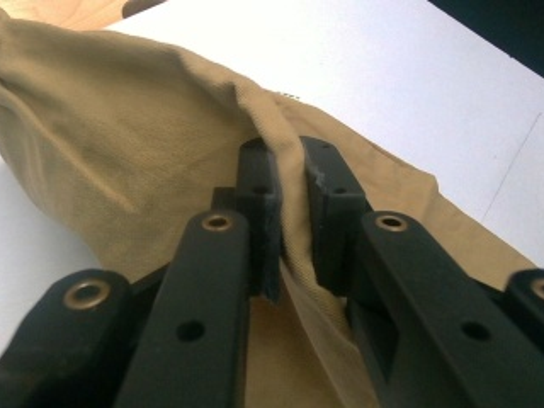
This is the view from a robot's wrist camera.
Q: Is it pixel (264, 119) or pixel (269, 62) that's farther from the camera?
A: Pixel (269, 62).
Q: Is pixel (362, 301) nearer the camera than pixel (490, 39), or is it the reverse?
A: Pixel (362, 301).
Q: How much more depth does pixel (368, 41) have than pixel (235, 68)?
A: Approximately 6.1cm.
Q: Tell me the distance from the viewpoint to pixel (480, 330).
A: Approximately 5.5cm.
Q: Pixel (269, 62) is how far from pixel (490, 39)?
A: Approximately 26.9cm.
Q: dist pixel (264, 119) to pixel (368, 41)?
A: Approximately 28.0cm.
